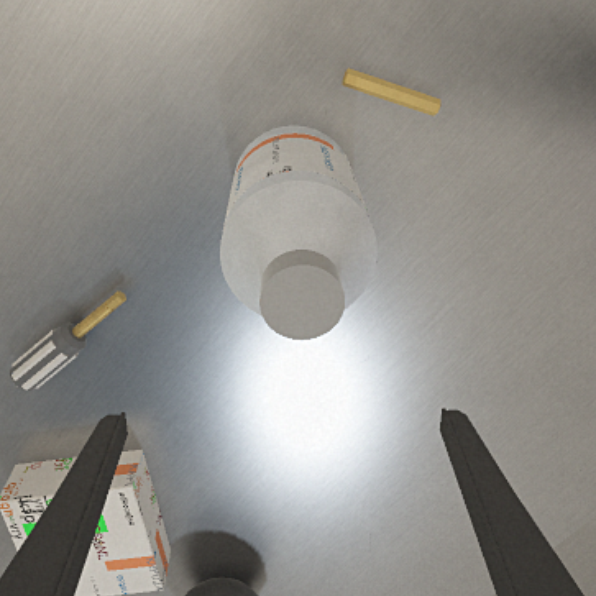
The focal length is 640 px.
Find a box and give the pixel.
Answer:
(120, 532)

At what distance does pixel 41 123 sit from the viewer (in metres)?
0.323

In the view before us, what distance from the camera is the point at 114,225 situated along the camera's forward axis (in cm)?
35.1

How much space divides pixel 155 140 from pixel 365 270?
0.143 metres

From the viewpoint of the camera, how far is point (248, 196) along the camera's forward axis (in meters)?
0.250

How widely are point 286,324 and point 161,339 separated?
17.4 centimetres

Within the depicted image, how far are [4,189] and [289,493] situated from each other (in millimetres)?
265

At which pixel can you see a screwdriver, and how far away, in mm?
[58, 348], 365 mm

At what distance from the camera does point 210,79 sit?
12.39 inches

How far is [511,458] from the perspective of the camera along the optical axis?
1.436 feet

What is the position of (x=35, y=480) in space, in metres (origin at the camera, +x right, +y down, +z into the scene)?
(-0.164, 0.113, 0.411)

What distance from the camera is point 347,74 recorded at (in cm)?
30.8

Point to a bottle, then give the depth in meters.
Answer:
(298,232), 0.236 meters

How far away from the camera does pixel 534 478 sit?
17.58 inches

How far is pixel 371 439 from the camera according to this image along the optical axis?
426mm

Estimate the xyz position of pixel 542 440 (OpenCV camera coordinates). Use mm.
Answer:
(161, 93, 431)
